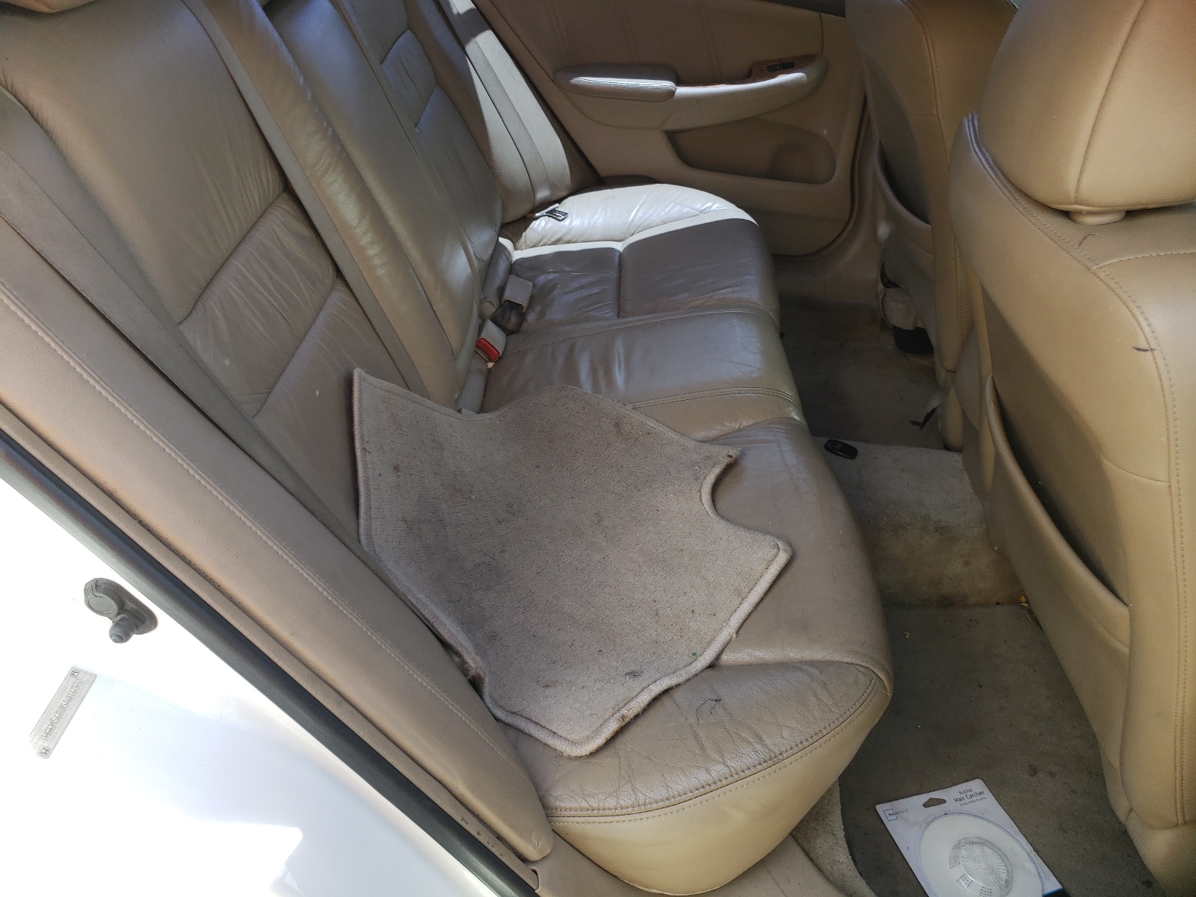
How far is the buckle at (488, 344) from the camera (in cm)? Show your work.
Endpoints: (479, 332), (503, 352)
True span: about 4.3 cm
Span in the image = sqrt((503 - 479)^2 + (352 - 332)^2) = 31 px
Focal length: about 900 px
Depth = focal length * true span / span in the image = 900 * 4.3 / 31 = 124.8 cm
